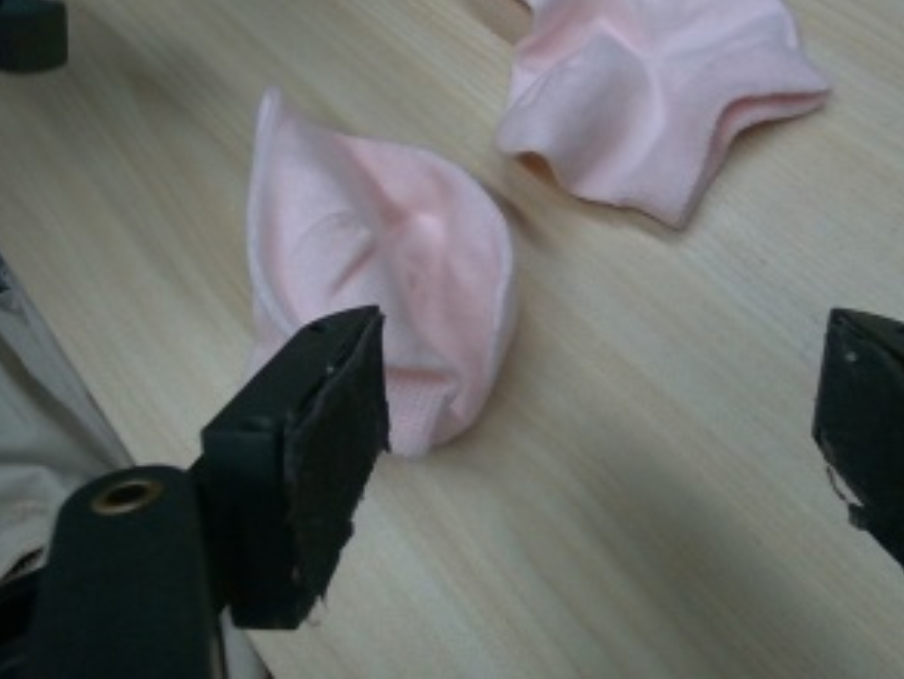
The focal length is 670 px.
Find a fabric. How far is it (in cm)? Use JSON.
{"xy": [664, 63], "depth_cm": 18.8}
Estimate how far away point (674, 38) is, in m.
0.189
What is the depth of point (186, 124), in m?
0.216
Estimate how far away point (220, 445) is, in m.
0.065
